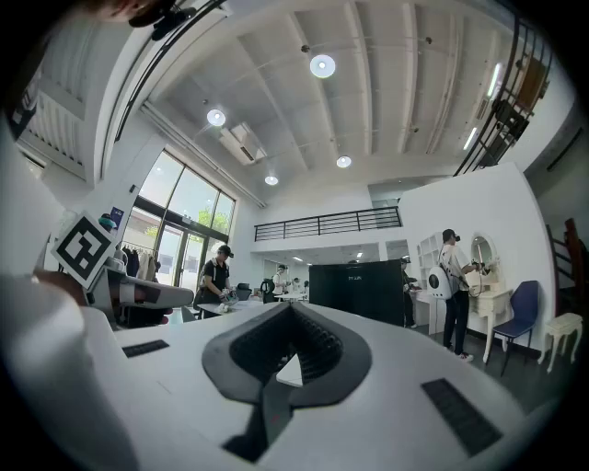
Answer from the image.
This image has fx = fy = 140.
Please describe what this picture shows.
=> A fisheye view past a gripper shows a bright, high-ceilinged room with large windows, an upper balcony, and several people standing at tables and furniture.
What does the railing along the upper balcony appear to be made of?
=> Black metal
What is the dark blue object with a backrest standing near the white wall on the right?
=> A chair
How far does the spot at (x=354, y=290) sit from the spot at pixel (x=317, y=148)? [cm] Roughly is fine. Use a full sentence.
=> The spot at (x=354, y=290) lies at a distance from the spot at pixel (x=317, y=148) of about 594 centimetres.
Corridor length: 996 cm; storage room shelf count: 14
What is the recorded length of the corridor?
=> The recorded length of the corridor is 996 cm.
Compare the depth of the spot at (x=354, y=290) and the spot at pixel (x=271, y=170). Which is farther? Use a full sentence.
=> For the spot at (x=354, y=290) versus the spot at pixel (x=271, y=170), the deeper object is the spot at pixel (x=271, y=170).
